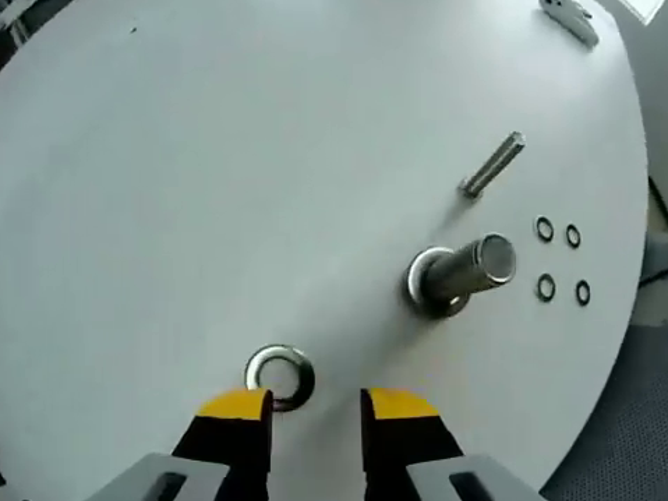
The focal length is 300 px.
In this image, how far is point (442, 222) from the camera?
0.17 m

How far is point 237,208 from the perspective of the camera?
0.16 metres

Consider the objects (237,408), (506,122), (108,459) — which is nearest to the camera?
(237,408)

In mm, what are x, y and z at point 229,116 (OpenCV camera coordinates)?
(-70, -93, 180)

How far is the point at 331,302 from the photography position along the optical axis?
0.15 metres

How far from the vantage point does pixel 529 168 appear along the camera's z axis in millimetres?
183

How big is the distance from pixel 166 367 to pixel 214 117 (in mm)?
165

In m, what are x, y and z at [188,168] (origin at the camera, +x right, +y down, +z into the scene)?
(-0.092, -0.054, 0.169)

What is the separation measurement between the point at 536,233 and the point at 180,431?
10.07 inches

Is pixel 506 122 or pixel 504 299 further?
pixel 506 122

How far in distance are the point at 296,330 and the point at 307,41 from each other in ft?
0.74

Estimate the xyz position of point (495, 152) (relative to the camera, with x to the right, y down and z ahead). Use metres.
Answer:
(0.084, -0.050, 0.130)

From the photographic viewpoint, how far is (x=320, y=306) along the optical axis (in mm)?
151

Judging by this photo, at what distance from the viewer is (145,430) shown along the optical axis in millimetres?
125

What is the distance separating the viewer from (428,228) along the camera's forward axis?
0.17 meters

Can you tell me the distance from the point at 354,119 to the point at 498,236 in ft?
0.42

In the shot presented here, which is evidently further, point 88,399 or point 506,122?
point 506,122

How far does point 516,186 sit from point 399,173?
90 mm

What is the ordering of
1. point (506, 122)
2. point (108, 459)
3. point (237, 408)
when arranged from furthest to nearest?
point (506, 122), point (108, 459), point (237, 408)

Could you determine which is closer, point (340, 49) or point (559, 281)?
point (559, 281)

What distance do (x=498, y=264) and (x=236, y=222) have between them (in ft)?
0.44

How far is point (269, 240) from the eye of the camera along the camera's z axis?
159mm

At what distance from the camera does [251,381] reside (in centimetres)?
13.8
